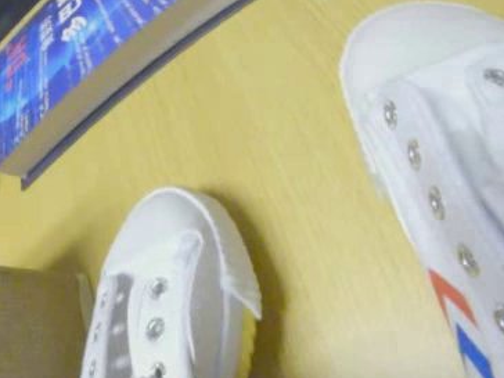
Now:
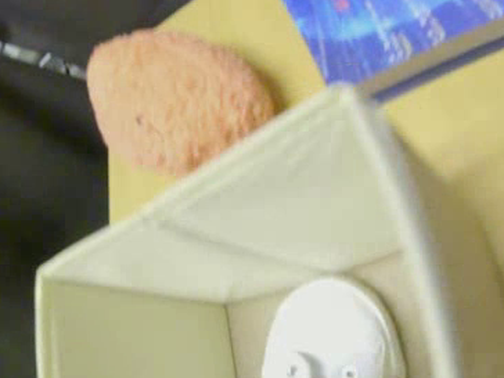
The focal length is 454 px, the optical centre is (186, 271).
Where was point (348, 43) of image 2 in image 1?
[1, 126]
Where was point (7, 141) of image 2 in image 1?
out of view
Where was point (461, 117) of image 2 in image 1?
[80, 177]
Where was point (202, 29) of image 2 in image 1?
out of view
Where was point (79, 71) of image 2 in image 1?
out of view
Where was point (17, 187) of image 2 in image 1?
out of view
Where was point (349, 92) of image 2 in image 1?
out of view
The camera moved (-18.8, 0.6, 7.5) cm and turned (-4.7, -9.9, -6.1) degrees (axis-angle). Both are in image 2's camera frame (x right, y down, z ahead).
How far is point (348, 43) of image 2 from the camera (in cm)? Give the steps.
In image 1: (1, 126)
Lens distortion: too large to triangulate
Depth ≈ 26.0 cm
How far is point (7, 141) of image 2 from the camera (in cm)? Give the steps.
In image 1: out of view, so can't triangulate
Depth ≈ 56.0 cm
